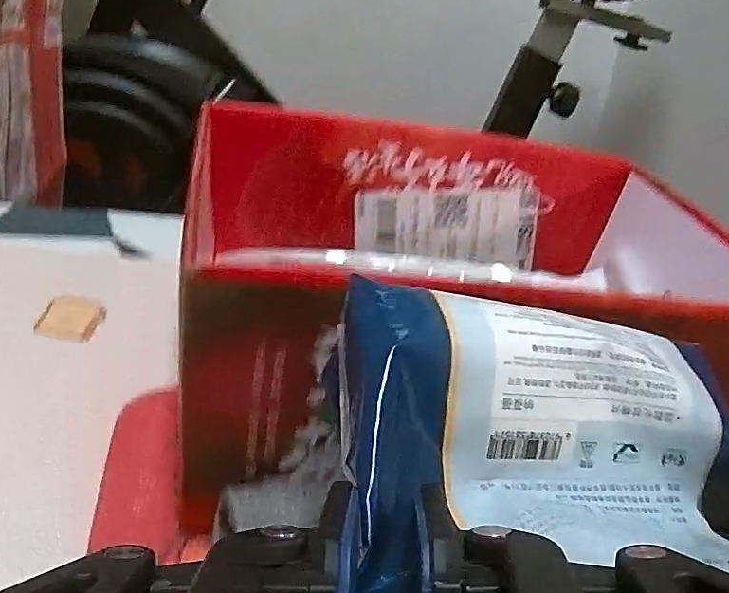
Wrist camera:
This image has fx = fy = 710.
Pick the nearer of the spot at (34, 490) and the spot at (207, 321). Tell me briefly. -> The spot at (207, 321), it seems.
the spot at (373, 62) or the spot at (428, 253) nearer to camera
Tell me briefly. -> Should be the spot at (428, 253).
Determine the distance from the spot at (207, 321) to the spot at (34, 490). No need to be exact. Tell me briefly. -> Best guess: 133 mm.
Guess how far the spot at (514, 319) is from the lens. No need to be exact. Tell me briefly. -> It's roughly 177 mm from the lens.
